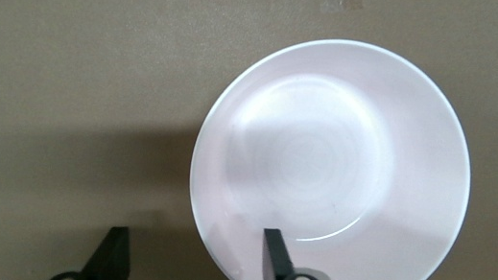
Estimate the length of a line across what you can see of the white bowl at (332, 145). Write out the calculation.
Real size: about 12.0 cm
Opposite edges: (190, 177), (468, 162)
Apparent size = sqrt((468 - 190)^2 + (177 - 162)^2) = 278 px
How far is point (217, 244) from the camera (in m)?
0.171
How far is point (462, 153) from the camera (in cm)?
16.0
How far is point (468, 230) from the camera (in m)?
0.206
